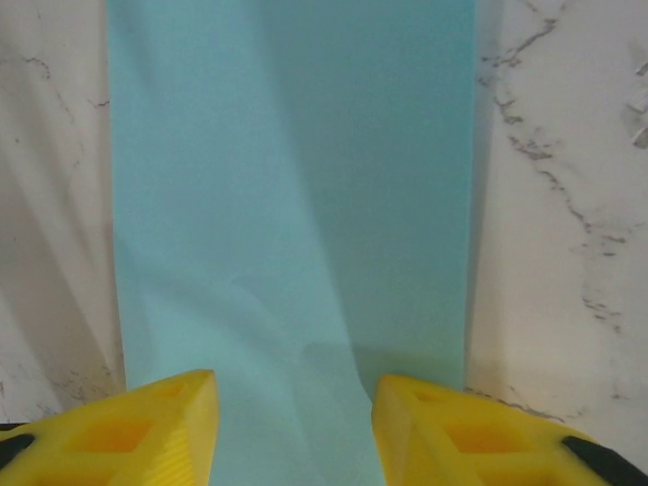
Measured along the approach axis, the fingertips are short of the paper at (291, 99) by 1.1 inches.
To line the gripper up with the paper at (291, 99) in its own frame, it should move 0.1 inches to the left and 2.3 inches up.
